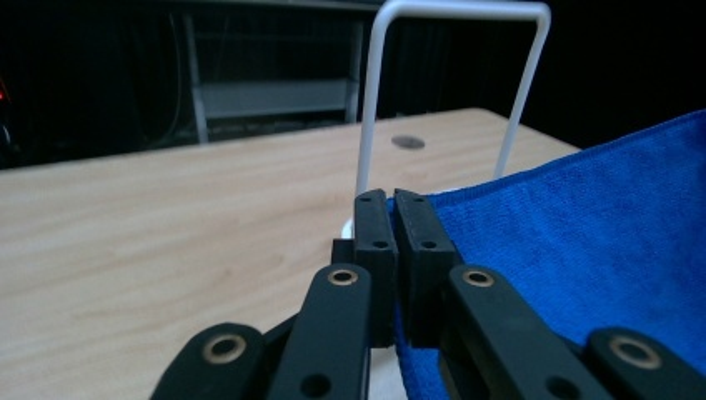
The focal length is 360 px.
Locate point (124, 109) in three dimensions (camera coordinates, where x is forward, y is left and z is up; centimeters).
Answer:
(131.3, 83.9, 33.4)

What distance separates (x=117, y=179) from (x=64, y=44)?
4.028 feet

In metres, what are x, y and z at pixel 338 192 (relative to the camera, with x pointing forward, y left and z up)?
(0.391, 0.016, 0.009)

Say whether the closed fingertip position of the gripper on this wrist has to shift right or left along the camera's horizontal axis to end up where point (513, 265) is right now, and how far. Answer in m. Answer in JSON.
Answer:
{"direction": "right", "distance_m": 0.070}

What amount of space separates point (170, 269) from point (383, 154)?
0.979 feet

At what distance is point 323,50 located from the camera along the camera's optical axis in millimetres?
1935

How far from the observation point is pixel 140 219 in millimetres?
321

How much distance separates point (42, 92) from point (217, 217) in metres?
1.654

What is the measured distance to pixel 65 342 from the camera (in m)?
0.215

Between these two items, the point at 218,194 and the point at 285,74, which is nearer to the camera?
the point at 218,194

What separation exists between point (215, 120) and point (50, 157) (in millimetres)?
746

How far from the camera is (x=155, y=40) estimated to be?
1.612m

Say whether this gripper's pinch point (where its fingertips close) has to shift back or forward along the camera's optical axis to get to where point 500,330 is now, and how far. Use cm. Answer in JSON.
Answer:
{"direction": "back", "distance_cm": 5.6}

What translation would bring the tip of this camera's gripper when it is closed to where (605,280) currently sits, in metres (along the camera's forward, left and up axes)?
(0.079, -0.126, -0.036)

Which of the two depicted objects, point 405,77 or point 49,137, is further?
point 405,77

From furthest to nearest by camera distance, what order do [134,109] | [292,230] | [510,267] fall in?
[134,109] → [292,230] → [510,267]

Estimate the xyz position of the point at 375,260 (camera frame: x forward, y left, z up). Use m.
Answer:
(0.079, -0.005, -0.013)

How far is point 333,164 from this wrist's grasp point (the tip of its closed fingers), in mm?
337

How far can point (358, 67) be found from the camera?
1748mm

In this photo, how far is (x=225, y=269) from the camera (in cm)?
27.9

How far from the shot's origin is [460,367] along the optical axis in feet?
0.228

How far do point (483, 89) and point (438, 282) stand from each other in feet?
4.925

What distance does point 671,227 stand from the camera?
0.671 ft

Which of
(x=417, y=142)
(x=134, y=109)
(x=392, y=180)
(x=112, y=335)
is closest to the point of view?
(x=112, y=335)

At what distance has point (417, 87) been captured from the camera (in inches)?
87.38

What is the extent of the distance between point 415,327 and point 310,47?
2015mm

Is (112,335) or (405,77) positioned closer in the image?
(112,335)
